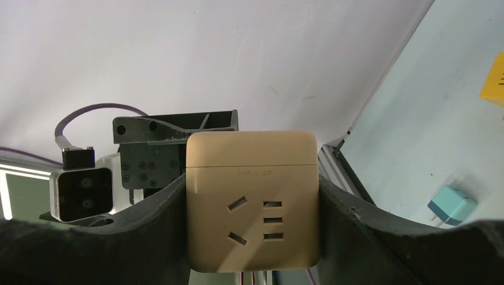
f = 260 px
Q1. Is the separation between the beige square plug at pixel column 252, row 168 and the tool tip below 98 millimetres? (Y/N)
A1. Y.

